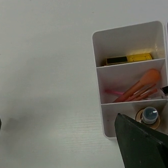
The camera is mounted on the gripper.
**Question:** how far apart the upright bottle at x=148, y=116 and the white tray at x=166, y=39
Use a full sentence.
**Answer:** Measured point to point, the upright bottle at x=148, y=116 and the white tray at x=166, y=39 are 10.2 centimetres apart.

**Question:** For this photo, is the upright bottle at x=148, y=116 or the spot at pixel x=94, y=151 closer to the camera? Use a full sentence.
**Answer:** In the comparison between the upright bottle at x=148, y=116 and the spot at pixel x=94, y=151, the closer to the camera is the upright bottle at x=148, y=116.

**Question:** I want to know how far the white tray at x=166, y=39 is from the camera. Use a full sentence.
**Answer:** The image puts the white tray at x=166, y=39 at a depth of 27.5 centimetres.

